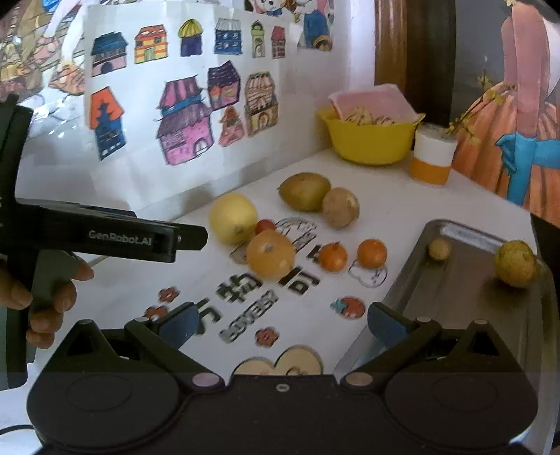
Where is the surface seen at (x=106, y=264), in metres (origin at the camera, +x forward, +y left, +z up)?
(0.273, 0.220, -0.028)

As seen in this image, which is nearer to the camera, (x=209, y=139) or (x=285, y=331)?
(x=285, y=331)

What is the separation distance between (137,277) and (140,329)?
0.217m

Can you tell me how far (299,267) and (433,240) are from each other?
0.534 ft

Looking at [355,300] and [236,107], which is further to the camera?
[236,107]

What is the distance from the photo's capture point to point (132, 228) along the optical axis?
0.421 feet

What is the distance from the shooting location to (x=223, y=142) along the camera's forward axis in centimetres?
34.9

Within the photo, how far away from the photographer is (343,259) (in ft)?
0.851

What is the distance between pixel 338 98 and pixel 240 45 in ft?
0.722

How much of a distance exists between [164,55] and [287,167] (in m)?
0.316

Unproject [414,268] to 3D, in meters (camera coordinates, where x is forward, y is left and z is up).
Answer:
(0.252, -0.140, -0.029)

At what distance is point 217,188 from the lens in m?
0.397

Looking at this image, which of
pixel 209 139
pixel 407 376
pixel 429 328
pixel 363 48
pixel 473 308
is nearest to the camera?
pixel 407 376

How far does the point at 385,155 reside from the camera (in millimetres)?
453

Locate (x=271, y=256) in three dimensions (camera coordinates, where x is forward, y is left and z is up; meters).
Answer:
(0.241, 0.011, -0.014)

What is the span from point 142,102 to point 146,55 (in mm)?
58

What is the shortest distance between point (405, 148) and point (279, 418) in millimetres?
517

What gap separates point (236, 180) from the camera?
419 mm

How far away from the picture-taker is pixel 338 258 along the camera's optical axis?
0.846ft

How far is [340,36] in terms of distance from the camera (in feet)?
1.498

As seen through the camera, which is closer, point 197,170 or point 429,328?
point 429,328

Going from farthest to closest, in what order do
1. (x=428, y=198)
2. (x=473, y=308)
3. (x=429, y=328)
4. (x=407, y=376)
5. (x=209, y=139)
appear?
(x=428, y=198) > (x=209, y=139) > (x=473, y=308) > (x=429, y=328) > (x=407, y=376)

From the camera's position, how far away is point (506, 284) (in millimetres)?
224
